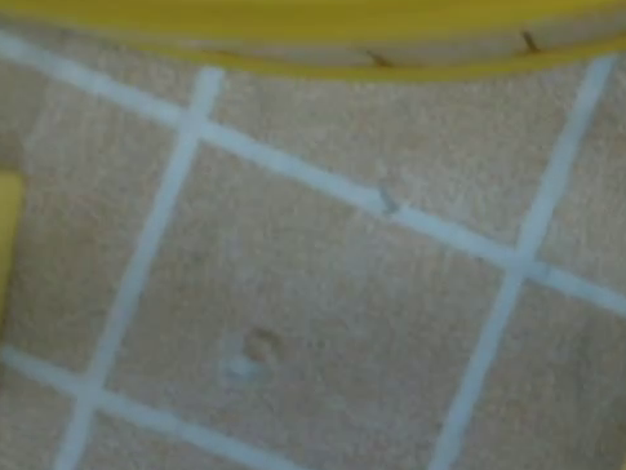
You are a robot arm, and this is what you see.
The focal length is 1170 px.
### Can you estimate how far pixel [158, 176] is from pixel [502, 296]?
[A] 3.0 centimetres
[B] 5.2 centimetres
B

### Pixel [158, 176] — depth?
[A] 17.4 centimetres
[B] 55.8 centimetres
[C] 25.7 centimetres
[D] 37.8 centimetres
A

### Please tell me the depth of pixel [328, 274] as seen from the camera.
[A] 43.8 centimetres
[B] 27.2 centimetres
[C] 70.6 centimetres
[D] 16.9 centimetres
D

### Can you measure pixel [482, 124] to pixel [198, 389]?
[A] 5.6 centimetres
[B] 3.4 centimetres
A

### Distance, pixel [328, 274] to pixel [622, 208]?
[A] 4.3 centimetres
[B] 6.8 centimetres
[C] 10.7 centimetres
A

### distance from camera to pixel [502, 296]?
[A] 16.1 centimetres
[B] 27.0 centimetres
A

